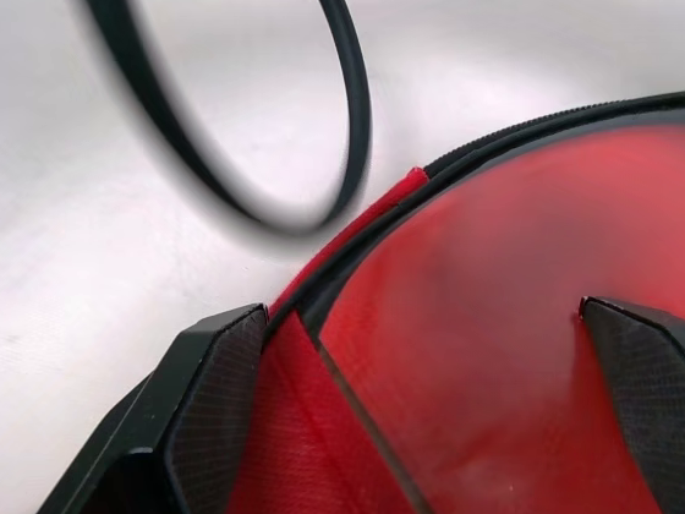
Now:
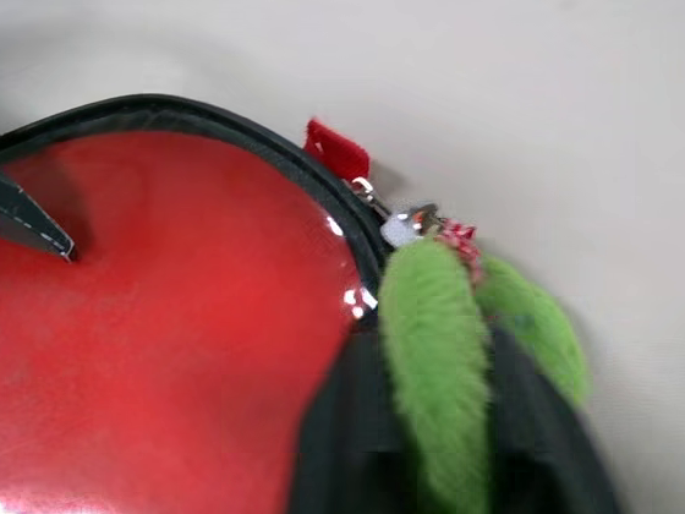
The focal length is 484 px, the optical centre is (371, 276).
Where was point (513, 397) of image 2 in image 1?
on the gripper
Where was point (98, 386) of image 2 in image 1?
out of view
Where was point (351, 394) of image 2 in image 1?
on the gripper
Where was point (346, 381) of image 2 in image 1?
on the gripper
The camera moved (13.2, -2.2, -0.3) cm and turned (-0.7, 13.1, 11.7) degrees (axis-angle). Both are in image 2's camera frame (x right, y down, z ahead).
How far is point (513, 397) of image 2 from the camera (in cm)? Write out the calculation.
Match in image 1: it moves with the camera, so can't triangulate
Estimated depth: about 6.5 cm
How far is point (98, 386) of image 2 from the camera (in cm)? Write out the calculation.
Match in image 1: out of view, so can't triangulate
Estimated depth: about 10.6 cm
